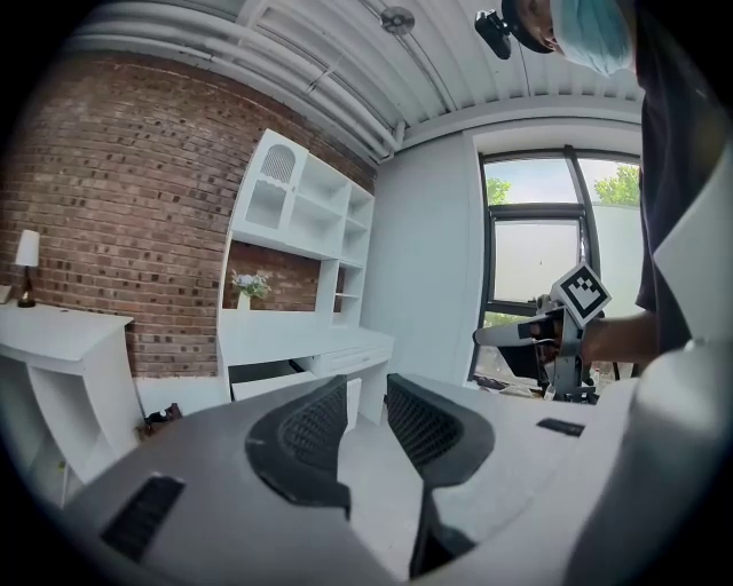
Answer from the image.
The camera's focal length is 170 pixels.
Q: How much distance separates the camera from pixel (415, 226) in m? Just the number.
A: 1.55
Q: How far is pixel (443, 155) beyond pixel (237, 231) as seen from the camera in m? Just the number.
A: 0.65
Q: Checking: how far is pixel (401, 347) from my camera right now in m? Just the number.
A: 1.51
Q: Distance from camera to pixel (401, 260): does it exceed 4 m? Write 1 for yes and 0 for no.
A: 0
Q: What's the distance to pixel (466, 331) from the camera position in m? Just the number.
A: 1.17
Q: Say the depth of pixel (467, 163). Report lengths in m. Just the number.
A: 1.24
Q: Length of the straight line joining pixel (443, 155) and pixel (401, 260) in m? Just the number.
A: 1.18
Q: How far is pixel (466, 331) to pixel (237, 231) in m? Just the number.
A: 1.59
